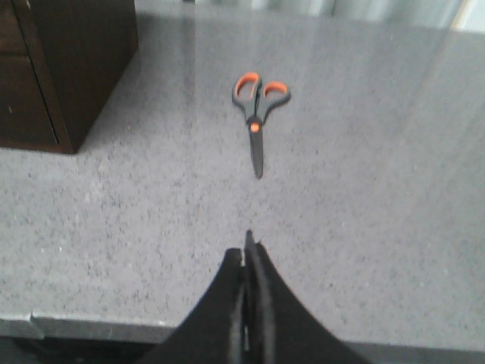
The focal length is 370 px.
Prompt: How far must the end effector move forward until its tips are level with the scissors? Answer in centimetres.
Response: 38.1 cm

Prompt: What direction, left or right, puts the gripper in line with the scissors?
Response: right

Prompt: Are the gripper fingertips closer than 50 cm to the drawer at [24, 117]?
Response: yes

